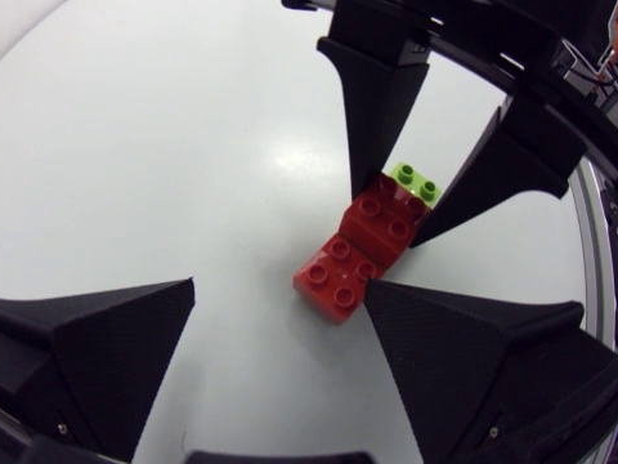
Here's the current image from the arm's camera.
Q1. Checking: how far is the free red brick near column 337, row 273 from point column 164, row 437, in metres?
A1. 0.129 metres

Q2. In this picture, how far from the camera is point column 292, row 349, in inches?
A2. 5.7 inches

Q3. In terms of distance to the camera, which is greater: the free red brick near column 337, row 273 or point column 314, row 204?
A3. point column 314, row 204

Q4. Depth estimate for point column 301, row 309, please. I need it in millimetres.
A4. 154 millimetres

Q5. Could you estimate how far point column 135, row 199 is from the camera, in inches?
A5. 6.4 inches

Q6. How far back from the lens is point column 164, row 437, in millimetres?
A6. 115 millimetres

